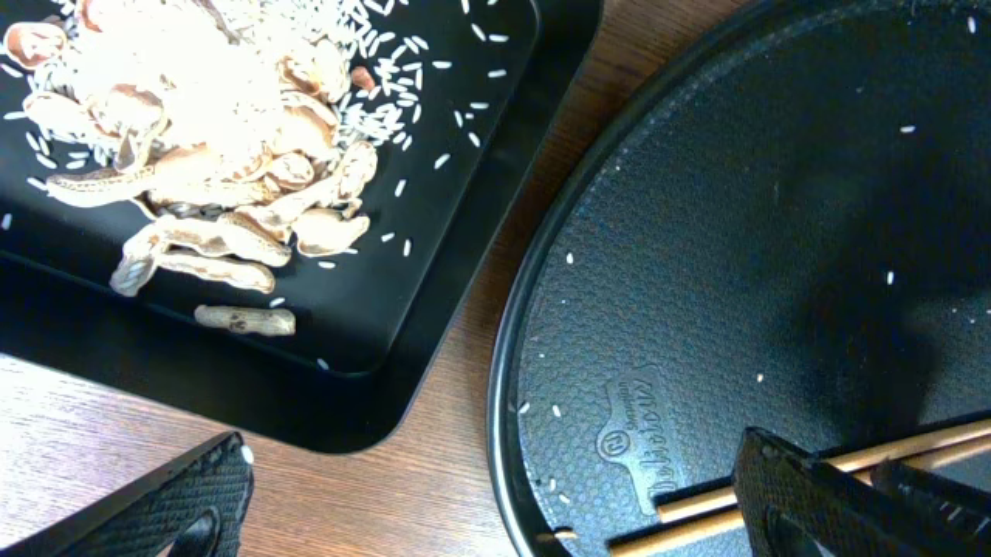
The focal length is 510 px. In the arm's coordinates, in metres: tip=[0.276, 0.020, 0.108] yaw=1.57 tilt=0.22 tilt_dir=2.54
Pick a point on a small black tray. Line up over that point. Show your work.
Small black tray: pixel (451, 232)
Going straight down, the gripper lands at: (461, 310)
Error right in the image ≈ -0.002 m
Error up in the image ≈ 0.022 m
Image right, in the arm's axes = (cos(yaw), sin(yaw)) = (cos(1.57), sin(1.57)) = (0.001, 1.000)
Image up, in the arm's axes = (-sin(yaw), cos(yaw)) = (-1.000, 0.001)
Move = error right × image right + error up × image up = -0.002 × (0.001, 1.000) + 0.022 × (-1.000, 0.001) = (-0.022, -0.002) m
Goal = tip + move = (0.276, 0.020) + (-0.022, -0.002) = (0.254, 0.018) m
Distance to move = √((-0.022)² + (-0.002)²) = 0.022 m
Already lined up (within 0.02 m)? 0.022 ≥ 0.02, so no
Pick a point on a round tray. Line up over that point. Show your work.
Round tray: pixel (774, 232)
Going straight down, the gripper lands at: (461, 310)
Error right in the image ≈ 0.142 m
Error up in the image ≈ 0.020 m
Image right, in the arm's axes = (cos(yaw), sin(yaw)) = (cos(1.57), sin(1.57)) = (0.001, 1.000)
Image up, in the arm's axes = (-sin(yaw), cos(yaw)) = (-1.000, 0.001)
Move = error right × image right + error up × image up = 0.142 × (0.001, 1.000) + 0.020 × (-1.000, 0.001) = (-0.020, 0.142) m
Goal = tip + move = (0.276, 0.020) + (-0.020, 0.142) = (0.256, 0.162) m
Distance to move = √((-0.020)² + 0.142²) = 0.143 m
Already lined up (within 0.02 m)? 0.143 ≥ 0.02, so no
